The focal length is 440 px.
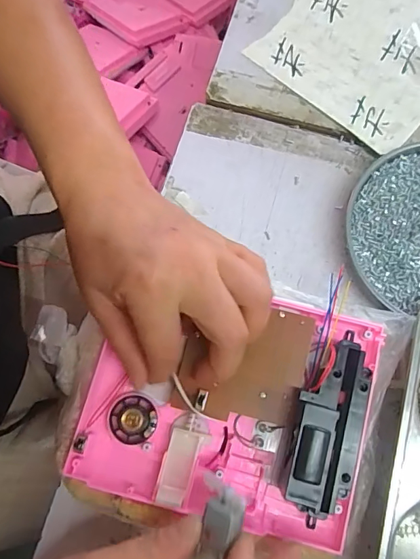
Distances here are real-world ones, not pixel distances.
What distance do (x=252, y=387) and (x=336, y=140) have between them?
206 millimetres

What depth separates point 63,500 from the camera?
0.289m

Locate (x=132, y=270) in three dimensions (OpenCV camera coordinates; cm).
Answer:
(-3.7, -0.4, 21.8)

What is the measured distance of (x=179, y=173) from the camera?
343 mm

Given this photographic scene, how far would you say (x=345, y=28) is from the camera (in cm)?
36.5

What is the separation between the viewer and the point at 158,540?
8.18 inches

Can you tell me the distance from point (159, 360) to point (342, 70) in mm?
273

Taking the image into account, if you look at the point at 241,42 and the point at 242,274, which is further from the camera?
the point at 241,42

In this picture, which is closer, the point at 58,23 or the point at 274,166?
the point at 58,23

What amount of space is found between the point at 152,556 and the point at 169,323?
11.0cm

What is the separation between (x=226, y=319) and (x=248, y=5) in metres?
0.291

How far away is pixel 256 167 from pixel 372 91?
10.7 centimetres

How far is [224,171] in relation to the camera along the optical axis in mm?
344

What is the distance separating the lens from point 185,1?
875mm

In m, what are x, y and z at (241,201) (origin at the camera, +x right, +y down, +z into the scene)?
(0.025, -0.058, 0.337)

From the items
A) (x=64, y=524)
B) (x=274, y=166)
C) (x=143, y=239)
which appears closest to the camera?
(x=143, y=239)

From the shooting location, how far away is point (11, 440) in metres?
0.362

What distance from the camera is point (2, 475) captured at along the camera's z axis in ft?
1.191

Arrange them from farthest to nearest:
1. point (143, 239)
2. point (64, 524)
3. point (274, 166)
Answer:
point (274, 166) → point (64, 524) → point (143, 239)

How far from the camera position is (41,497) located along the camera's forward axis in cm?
37.2

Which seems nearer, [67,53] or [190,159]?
[67,53]

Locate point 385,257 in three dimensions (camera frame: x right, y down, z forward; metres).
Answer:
(0.125, -0.015, 0.310)
